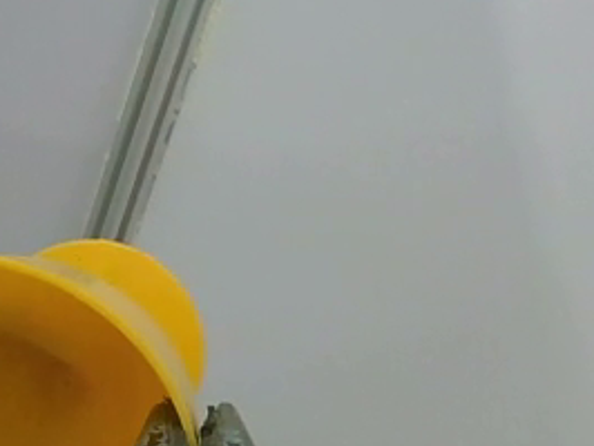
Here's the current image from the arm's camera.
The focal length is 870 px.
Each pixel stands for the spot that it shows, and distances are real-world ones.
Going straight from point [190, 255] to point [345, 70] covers 7.7 inches.
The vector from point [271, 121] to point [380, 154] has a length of 4.1 inches.
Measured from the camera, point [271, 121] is 26.8 inches away.
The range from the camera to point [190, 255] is 28.4 inches.
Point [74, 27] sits 26.4 inches from the camera.
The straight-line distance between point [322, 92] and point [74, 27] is 7.7 inches.
